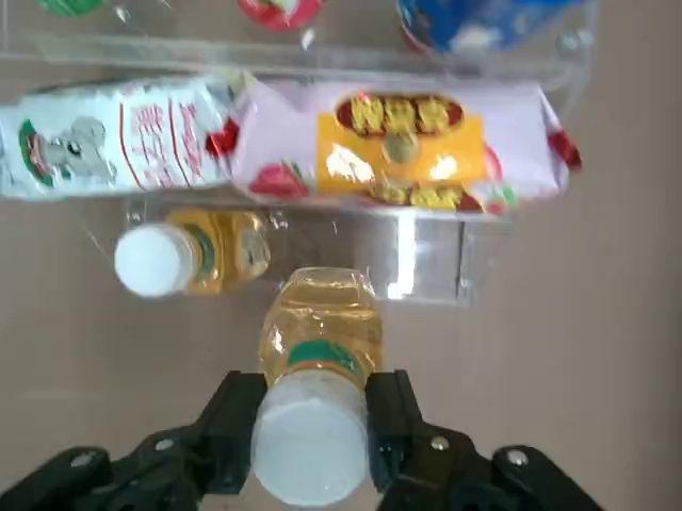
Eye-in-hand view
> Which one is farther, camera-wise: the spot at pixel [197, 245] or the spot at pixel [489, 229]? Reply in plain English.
the spot at pixel [489, 229]
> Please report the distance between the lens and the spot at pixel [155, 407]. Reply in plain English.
About 40.8 cm from the camera.
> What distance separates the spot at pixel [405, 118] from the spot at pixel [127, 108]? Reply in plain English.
Around 14.1 cm.
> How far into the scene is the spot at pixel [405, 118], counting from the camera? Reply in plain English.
Close to 19.9 cm.
